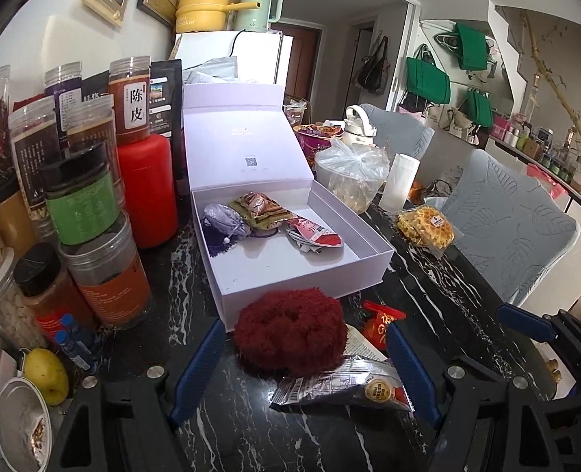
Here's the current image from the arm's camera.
Guess how far pixel (381, 224) is from the lens. I need it in millimeters.

471

distance camera the red-brown jar at (129, 100)
I need it in millimeters.

229

I want the depth gap: how far behind pixel (452, 293) is pixel (507, 183), in millimeters?

193

For this image, determine the depth of pixel (308, 139). I need it in millimeters.

593

How far from the camera would you say pixel (336, 453) is, in millimeters?

150

Depth-wise, pixel (340, 310) or pixel (375, 63): which comes first?

pixel (340, 310)

Based on this photo, what's the distance between pixel (340, 310) and the red-brown jar at (129, 100), in millimeters?

335

